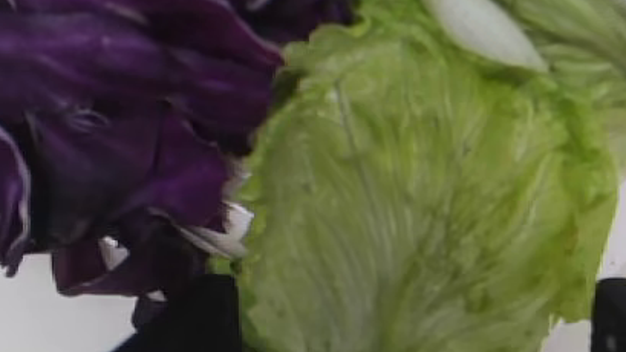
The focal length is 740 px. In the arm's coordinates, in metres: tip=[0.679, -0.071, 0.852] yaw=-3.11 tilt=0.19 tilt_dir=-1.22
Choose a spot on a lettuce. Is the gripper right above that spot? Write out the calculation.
Lettuce: at (421, 245)
Going straight down, the gripper lands at: (425, 253)
Gap right in the image ≈ -0.001 m
Gap up in the image ≈ 0.002 m
Image right, in the arm's axes = (cos(yaw), sin(yaw)) = (cos(-3.11), sin(-3.11)) = (-1.000, -0.032)
Image up, in the arm's axes = (-sin(yaw), cos(yaw)) = (0.032, -1.000)
Move = gap right · image right + gap up · image up = -0.001 · (-1.000, -0.032) + 0.002 · (0.032, -1.000) = (0.001, -0.002) m
Target = tip + move = (0.679, -0.071) + (0.001, -0.002) = (0.680, -0.073) m
Length of the move = √(0.001² + (-0.002)²) = 0.002 m
Lined up (within 0.02 m)? 0.002 < 0.02, so yes
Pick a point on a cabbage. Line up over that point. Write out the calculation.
Cabbage: at (94, 14)
Going straight down, the gripper lands at: (425, 253)
Gap right in the image ≈ -0.066 m
Gap up in the image ≈ 0.048 m
Image right, in the arm's axes = (cos(yaw), sin(yaw)) = (cos(-3.11), sin(-3.11)) = (-1.000, -0.032)
Image up, in the arm's axes = (-sin(yaw), cos(yaw)) = (0.032, -1.000)
Move = gap right · image right + gap up · image up = -0.066 · (-1.000, -0.032) + 0.048 · (0.032, -1.000) = (0.068, -0.046) m
Target = tip + move = (0.679, -0.071) + (0.068, -0.046) = (0.747, -0.117) m
Length of the move = √(0.068² + (-0.046)²) = 0.082 m
Already lined up (within 0.02 m)? 0.082 ≥ 0.02, so no
